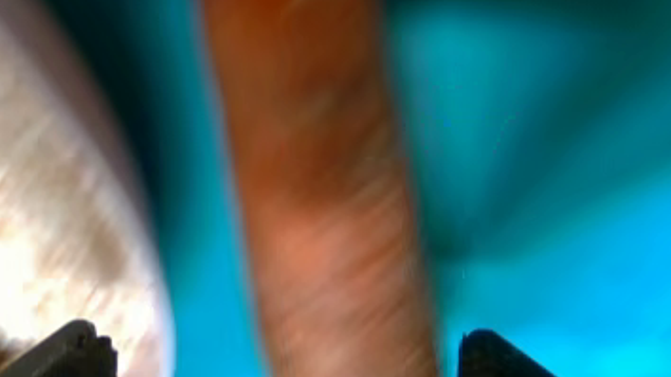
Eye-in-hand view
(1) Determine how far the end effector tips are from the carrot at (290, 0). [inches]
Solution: 2.2 inches.
